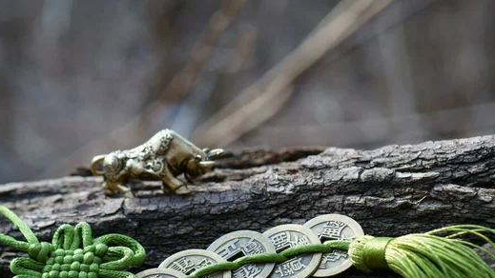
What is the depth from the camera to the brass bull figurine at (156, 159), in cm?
66.1
